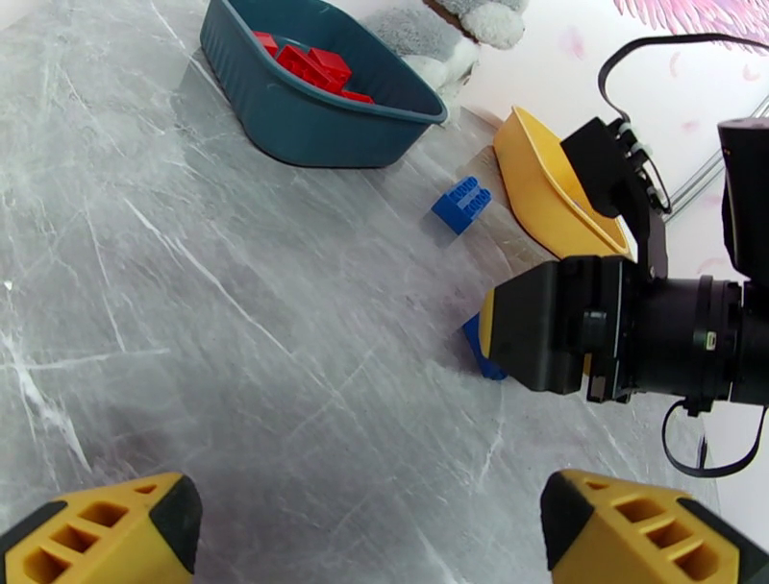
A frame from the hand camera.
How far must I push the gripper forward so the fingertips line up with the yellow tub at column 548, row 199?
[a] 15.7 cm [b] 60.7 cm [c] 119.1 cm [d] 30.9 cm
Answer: [d]
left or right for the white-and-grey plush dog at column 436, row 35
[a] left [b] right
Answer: [b]
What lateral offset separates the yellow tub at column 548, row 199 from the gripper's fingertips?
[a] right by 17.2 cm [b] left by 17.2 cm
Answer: [a]
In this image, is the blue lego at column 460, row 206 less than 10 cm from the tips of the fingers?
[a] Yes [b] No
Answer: [b]
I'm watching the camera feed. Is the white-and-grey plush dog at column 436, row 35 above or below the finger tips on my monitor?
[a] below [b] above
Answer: [b]
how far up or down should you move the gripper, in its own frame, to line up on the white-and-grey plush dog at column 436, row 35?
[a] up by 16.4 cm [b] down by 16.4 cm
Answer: [a]
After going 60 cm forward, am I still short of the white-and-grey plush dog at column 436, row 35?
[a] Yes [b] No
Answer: [b]
